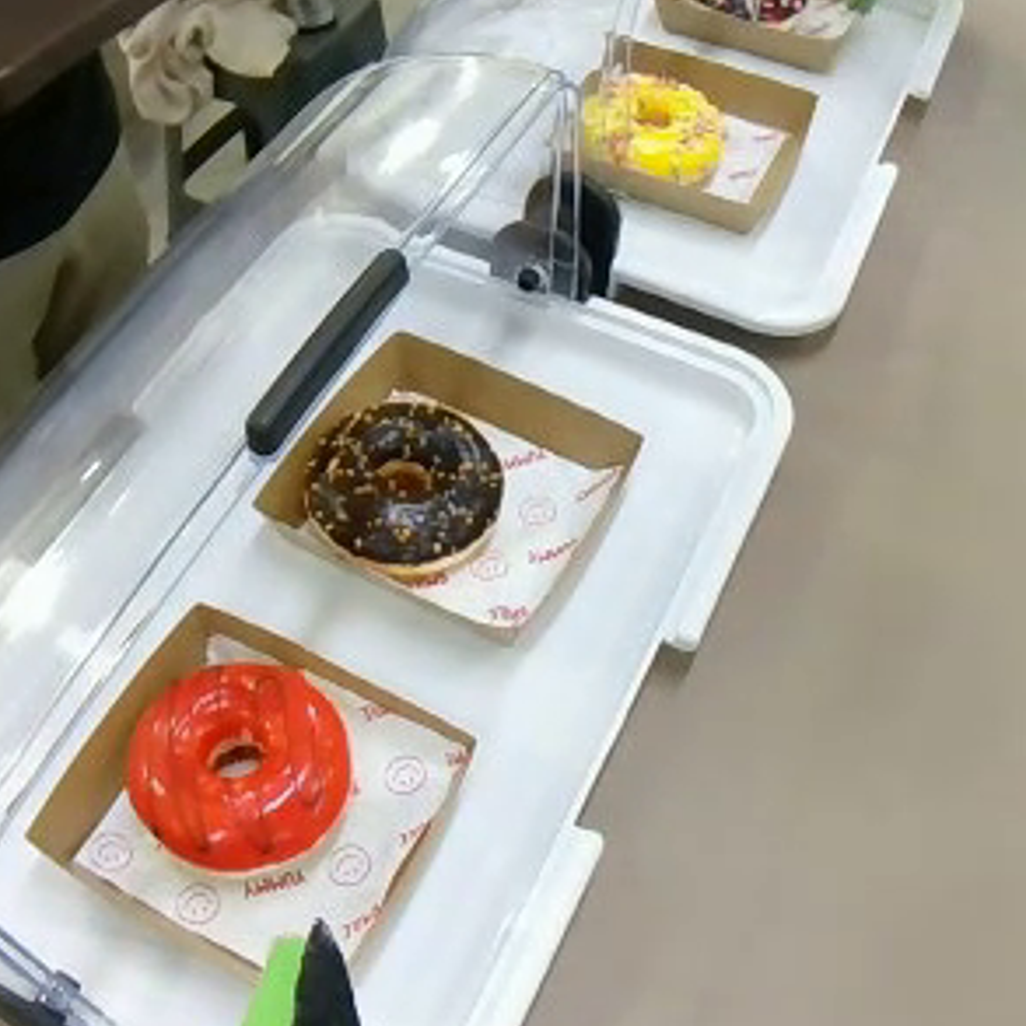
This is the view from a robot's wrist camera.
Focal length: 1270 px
1. Destination is the cardboard box seen at (x=751, y=99). Moving the red donut seen at (x=239, y=765) there: closer to the camera or farther from the camera?
farther
2. Would a person carrying the chocolate donut seen at (x=400, y=484) over to the cardboard box seen at (x=751, y=99) have to move it toward the right or the left side of the photo?
right
3. Would a person carrying the red donut seen at (x=239, y=765) over to the chocolate donut seen at (x=400, y=484) have to move it toward the right or the left side of the photo?
right
4. Tell me whether the cardboard box seen at (x=751, y=99) needs to go down or up in the image to reach the red donut seen at (x=239, y=765).
down
5. When the cardboard box seen at (x=751, y=99) is moved to the chocolate donut seen at (x=400, y=484), is the motion up or down in the image?
down
6. The red donut seen at (x=239, y=765) narrower than 5 centimetres? Answer yes or no.
no
